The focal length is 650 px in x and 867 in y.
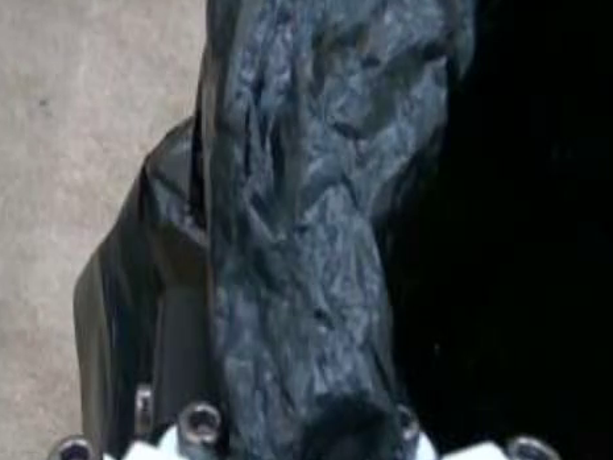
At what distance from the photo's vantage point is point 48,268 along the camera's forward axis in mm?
552

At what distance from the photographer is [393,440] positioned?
0.307 feet

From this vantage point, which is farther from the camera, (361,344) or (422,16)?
(422,16)

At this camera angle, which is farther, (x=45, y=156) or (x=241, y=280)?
(x=45, y=156)

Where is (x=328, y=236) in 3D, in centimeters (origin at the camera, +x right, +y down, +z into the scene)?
(0.3, 0.1, 10.0)

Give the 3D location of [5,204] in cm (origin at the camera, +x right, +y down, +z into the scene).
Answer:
(-28.1, -1.9, 57.3)

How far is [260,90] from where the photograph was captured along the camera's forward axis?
10.5cm

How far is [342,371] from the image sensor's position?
0.092 meters

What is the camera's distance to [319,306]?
0.312 ft

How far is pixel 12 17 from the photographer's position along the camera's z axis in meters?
0.742

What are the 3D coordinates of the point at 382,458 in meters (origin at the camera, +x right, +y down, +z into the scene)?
(0.010, 0.024, 0.092)

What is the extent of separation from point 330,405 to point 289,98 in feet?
0.124

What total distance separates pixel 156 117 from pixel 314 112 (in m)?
0.658

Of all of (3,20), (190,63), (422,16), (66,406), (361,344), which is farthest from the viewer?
(190,63)

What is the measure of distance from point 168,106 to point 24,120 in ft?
0.569

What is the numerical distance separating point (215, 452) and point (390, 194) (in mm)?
42

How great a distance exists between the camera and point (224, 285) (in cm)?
9.8

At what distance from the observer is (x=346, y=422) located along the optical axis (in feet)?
0.296

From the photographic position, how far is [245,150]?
101 millimetres

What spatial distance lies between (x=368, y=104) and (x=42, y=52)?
0.707m

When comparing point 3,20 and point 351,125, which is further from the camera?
point 3,20

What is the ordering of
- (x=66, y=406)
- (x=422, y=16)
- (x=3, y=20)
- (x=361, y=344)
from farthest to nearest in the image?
(x=3, y=20), (x=66, y=406), (x=422, y=16), (x=361, y=344)
